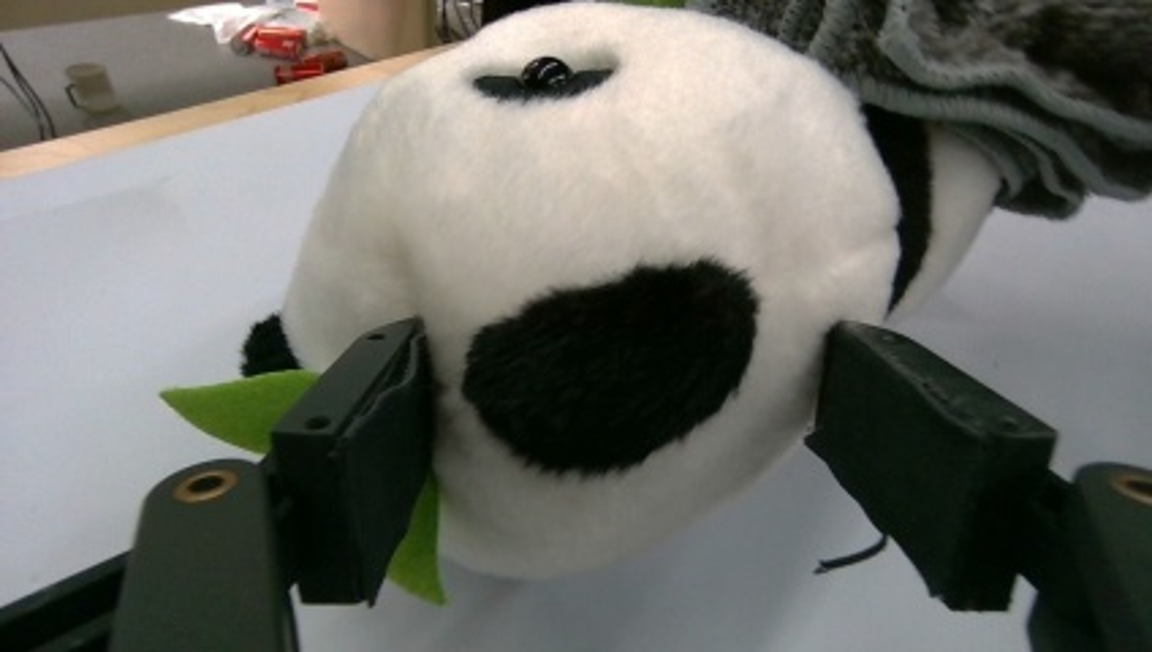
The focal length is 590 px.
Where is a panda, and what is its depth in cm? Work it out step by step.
Location: (626, 196)
Endpoints: (402, 74), (801, 434)
Size in the image = sqrt((801 - 402)**2 + (434 - 74)**2) = 537 px
Actual size ~ 11.1 cm
Depth = focal length * actual size / size in the image = 590 * 11.1 / 537 = 12.2 cm
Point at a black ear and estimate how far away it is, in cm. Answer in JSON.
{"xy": [609, 368], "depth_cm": 10.9}
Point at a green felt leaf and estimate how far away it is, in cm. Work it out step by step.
Location: (237, 408)
Endpoints: (238, 381), (249, 448)
Size in the image = sqrt((249 - 238)**2 + (448 - 381)**2) = 68 px
Actual size ~ 1.3 cm
Depth = focal length * actual size / size in the image = 590 * 1.3 / 68 = 11.3 cm
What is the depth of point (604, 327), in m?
0.109
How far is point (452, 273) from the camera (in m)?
0.104
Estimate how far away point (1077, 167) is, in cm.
15.0
